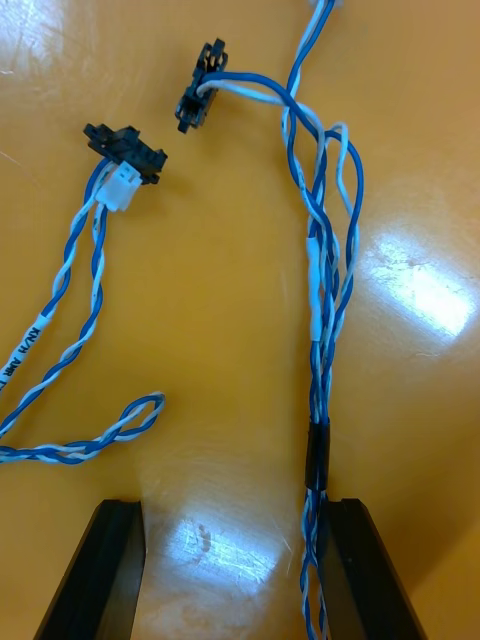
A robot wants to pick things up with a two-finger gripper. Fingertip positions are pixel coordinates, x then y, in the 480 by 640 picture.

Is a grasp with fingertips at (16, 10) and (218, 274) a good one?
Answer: Yes

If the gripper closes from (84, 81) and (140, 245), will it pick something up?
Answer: Yes

